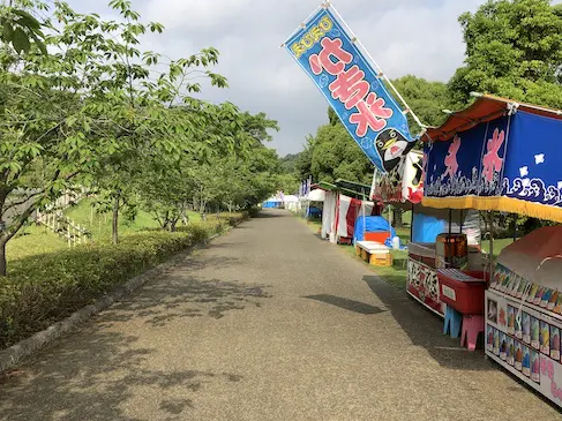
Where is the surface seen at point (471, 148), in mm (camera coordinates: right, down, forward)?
(2061, -674, 5300)

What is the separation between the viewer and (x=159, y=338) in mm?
6680

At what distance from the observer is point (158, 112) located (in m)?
5.79

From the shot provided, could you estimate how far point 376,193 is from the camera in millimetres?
10813

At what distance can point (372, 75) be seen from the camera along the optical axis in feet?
25.0

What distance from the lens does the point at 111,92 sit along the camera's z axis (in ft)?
20.5

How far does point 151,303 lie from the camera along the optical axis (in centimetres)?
902

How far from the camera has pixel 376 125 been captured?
7.59m

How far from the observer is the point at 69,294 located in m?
7.50

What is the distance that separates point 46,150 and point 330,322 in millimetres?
4775

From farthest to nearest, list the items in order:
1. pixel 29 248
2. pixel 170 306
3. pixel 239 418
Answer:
pixel 29 248
pixel 170 306
pixel 239 418

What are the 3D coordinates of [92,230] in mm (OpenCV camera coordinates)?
(-7544, 789, 19896)

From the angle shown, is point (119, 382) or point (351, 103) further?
point (351, 103)

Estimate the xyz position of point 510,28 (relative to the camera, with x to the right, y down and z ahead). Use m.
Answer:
(7.07, -5.61, 15.09)

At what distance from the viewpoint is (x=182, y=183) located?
1758 centimetres

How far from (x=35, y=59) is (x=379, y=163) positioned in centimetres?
500

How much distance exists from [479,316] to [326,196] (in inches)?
782

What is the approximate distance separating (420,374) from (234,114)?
12.9ft

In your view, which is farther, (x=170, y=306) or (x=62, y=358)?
(x=170, y=306)

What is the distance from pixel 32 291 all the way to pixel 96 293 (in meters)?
2.21

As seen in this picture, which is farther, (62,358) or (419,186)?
(419,186)

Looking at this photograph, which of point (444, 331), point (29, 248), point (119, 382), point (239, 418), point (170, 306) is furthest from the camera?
point (29, 248)

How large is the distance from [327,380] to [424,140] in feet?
12.0
